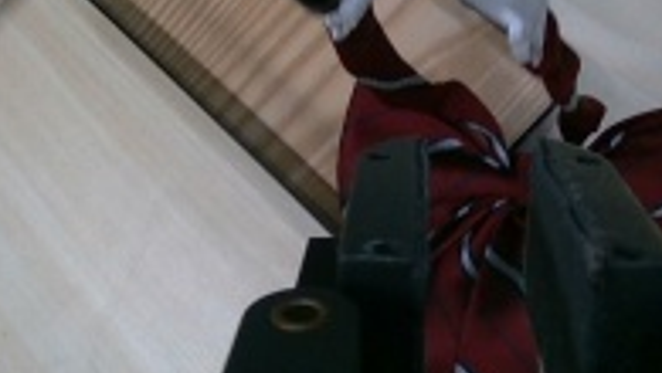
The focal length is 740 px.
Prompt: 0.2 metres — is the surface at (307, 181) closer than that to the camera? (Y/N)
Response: N

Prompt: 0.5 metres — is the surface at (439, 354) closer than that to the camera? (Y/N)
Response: Y

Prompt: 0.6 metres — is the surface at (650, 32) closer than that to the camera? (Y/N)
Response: Y

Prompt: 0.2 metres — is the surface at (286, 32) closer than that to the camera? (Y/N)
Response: N

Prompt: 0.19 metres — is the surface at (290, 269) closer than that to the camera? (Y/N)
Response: N

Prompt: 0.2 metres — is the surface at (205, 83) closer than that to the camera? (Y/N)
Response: N

